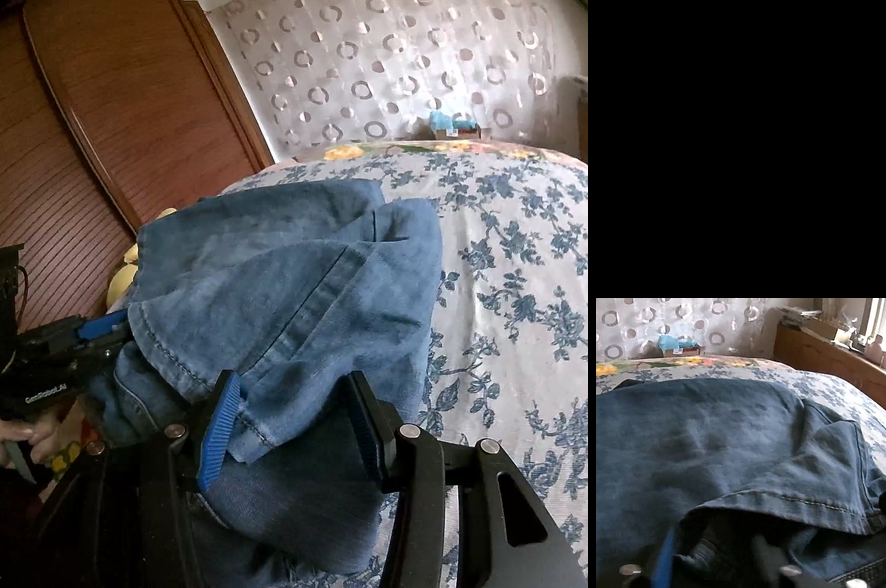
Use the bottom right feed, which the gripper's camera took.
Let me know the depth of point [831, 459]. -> Looks like 17.1cm.
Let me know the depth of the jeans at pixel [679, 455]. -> Looks like 17.0cm.
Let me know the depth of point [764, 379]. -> Looks like 43.3cm.
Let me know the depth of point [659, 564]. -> Looks like 7.4cm.
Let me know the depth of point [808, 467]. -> Looks like 15.7cm.
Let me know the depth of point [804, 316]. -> Looks like 182.1cm.
